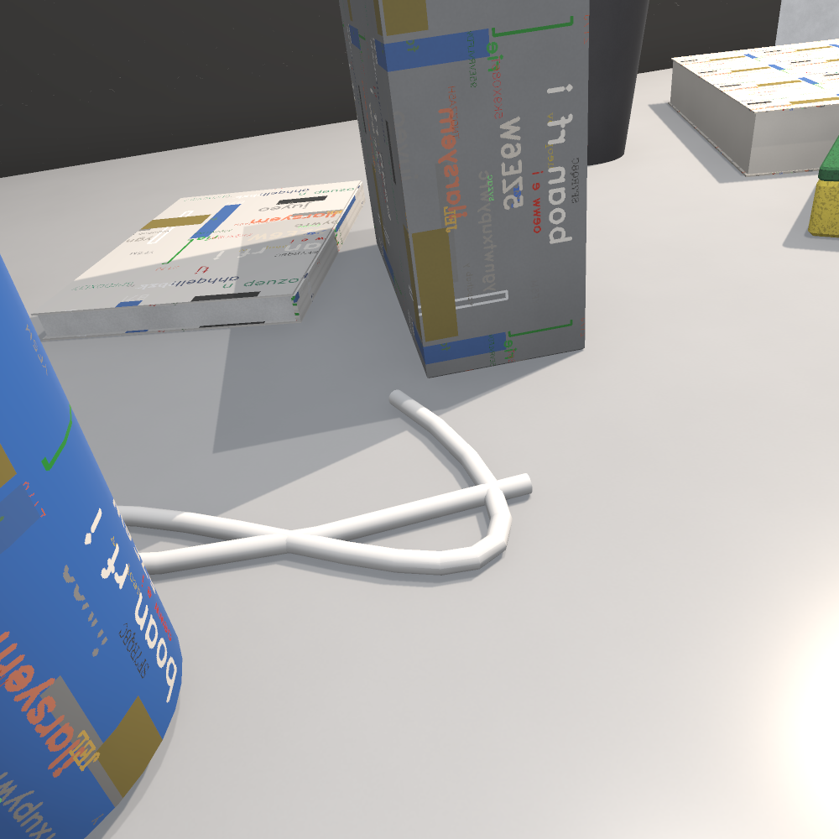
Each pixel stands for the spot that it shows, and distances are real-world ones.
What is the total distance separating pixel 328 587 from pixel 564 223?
5.55 inches

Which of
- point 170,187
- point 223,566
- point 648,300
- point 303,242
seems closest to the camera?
point 223,566

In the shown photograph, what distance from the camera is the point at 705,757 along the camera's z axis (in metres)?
0.127

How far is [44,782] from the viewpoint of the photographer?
0.112 meters

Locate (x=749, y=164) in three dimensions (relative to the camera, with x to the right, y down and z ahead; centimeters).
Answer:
(19.3, -14.9, 40.6)

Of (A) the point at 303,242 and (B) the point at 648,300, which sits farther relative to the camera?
(A) the point at 303,242

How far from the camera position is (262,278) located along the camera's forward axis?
0.323 metres

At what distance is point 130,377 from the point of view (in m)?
0.284

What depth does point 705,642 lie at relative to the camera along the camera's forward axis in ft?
0.482

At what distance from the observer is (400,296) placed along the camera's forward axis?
29.9 centimetres

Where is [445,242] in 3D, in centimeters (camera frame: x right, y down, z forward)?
(0.9, -5.8, 22.8)

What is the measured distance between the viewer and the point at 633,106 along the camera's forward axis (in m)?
0.618

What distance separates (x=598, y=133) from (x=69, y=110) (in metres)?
0.515

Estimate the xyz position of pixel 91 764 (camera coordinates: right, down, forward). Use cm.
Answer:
(-5.6, 5.9, 11.9)

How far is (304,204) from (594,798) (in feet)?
1.219

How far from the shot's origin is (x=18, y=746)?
10.7 centimetres

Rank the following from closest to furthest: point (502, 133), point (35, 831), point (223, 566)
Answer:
point (35, 831) → point (223, 566) → point (502, 133)

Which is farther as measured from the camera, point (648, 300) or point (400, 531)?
point (648, 300)

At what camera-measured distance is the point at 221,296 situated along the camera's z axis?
30.9cm

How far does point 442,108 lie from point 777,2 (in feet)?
2.466

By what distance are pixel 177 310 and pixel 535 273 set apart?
16.7cm

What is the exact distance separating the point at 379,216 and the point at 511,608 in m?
0.222

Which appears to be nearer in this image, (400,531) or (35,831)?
(35,831)
